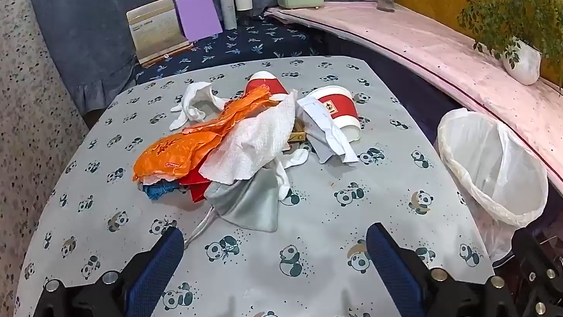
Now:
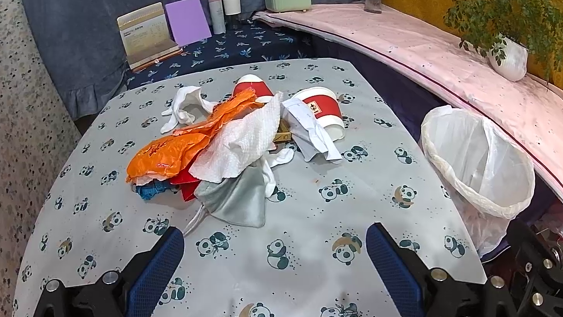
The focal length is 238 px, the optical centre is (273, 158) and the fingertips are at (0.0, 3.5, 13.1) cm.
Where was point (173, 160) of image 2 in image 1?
[182, 160]
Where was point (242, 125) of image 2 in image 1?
[255, 123]
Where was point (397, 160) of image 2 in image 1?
[414, 164]
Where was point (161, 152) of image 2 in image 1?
[169, 151]
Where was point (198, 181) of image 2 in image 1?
[208, 182]
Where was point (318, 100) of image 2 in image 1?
[334, 99]
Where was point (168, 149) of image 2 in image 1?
[177, 148]
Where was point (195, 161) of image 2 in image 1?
[205, 161]
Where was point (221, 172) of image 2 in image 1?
[233, 173]
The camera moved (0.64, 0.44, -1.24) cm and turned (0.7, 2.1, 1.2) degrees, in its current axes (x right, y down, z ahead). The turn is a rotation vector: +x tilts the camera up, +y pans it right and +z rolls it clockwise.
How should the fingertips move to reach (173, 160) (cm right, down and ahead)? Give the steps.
In image 1: (182, 160)
Lens distortion: small
Corrected for the turn = (182, 160) rotated by (-0.7, -2.1, -1.2) degrees = (172, 165)
Parallax in y = 165 - 160 = 5 px, too small to triangulate
Estimated depth ≈ 25.3 cm
Right of the camera ≈ -11.3 cm
Down from the camera ≈ 0.3 cm
Offset = (right, down, depth) - fingertips = (-11.3, 0.3, 25.3) - (0.0, 3.5, 13.1) = (-11.3, -3.2, 12.2) cm
Is that point where the fingertips would close? no
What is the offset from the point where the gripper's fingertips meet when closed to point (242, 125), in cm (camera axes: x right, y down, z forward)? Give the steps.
In image 1: (255, 123)
Lens distortion: small
Corrected for the turn = (255, 123) rotated by (-0.7, -2.1, -1.2) degrees = (246, 126)
Parallax in x = 246 - 242 = 4 px, too small to triangulate
Estimated depth ≈ 28.8 cm
Right of the camera = (x - centre x) · depth / focal length = (242 - 273) · 28.8 / 238 = -3.8 cm
Down from the camera = (y - centre y) · depth / focal length = (125 - 158) · 28.8 / 238 = -4.0 cm
Offset = (right, down, depth) - fingertips = (-3.8, -4.0, 28.8) - (0.0, 3.5, 13.1) = (-3.8, -7.5, 15.7) cm
Is that point where the fingertips would close? no
